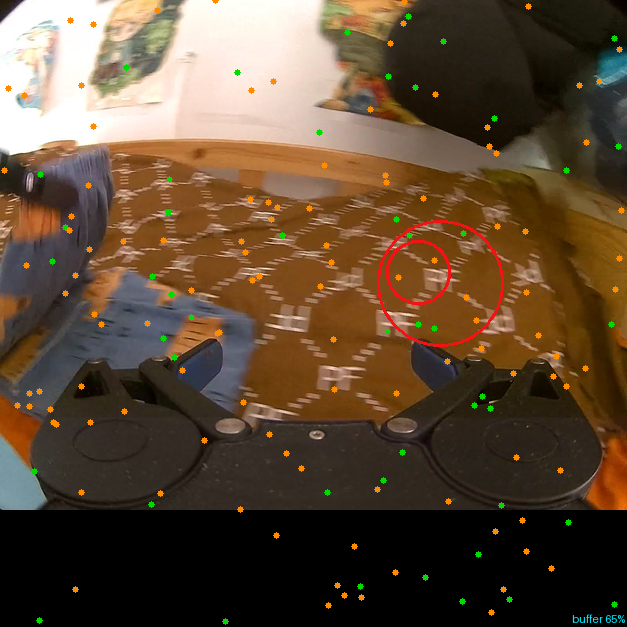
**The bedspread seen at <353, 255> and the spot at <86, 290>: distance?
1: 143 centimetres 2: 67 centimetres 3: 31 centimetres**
3: 31 centimetres

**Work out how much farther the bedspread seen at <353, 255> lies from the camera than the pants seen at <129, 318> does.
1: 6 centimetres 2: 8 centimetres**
2: 8 centimetres

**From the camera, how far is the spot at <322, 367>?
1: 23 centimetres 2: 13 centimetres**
1: 23 centimetres

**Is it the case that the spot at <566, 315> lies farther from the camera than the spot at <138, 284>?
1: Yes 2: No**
2: No

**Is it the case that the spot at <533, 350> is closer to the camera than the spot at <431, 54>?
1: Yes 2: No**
1: Yes

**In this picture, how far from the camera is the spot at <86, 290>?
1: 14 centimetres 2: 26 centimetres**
2: 26 centimetres

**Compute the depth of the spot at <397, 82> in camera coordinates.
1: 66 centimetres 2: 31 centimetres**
2: 31 centimetres

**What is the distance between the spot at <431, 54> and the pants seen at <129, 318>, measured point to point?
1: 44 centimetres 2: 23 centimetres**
1: 44 centimetres

